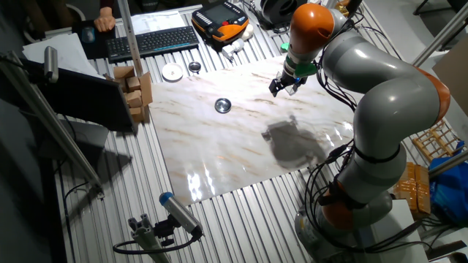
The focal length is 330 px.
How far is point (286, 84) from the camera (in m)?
1.250
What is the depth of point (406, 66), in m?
0.784
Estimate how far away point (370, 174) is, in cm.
84.5
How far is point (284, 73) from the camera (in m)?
1.212
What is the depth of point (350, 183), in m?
0.902
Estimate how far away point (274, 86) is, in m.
1.242
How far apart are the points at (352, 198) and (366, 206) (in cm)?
4.8
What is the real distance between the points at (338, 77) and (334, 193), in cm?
33.0
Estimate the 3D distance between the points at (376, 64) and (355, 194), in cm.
34.6
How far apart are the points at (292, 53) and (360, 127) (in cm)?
42.8
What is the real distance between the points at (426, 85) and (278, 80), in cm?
58.3
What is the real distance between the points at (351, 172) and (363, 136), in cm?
17.7
